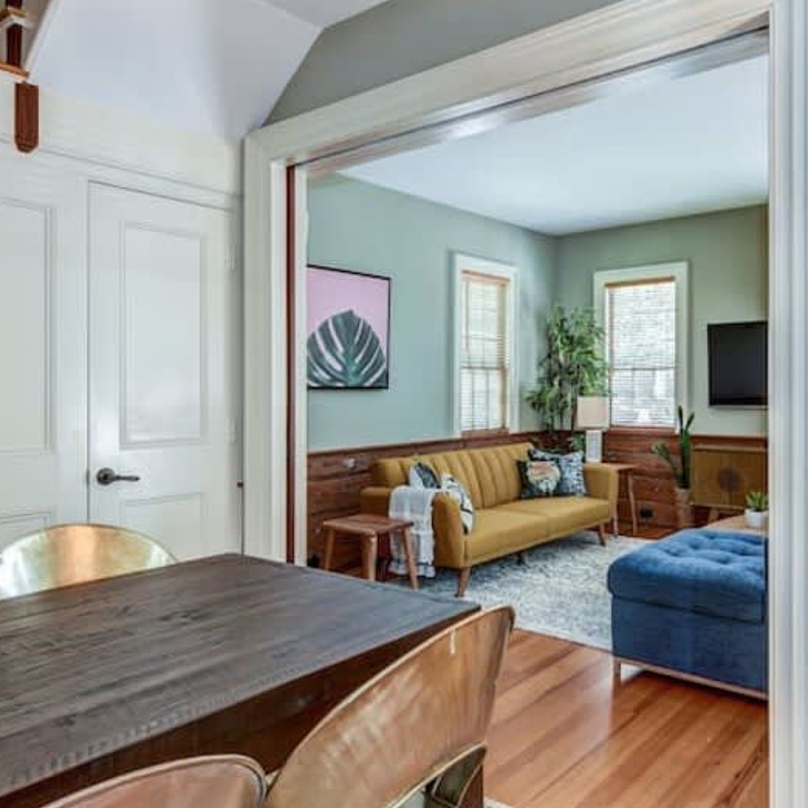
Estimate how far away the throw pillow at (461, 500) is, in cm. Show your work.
Endpoints: (440, 475), (474, 528)
True size ≈ 36.9 cm
Size in the image = √((474 - 440)² + (528 - 475)²) = 63 px
Focal length ≈ 750 px
Depth = focal length × true size / size in the image = 750 × 36.9 / 63 = 439.3 cm
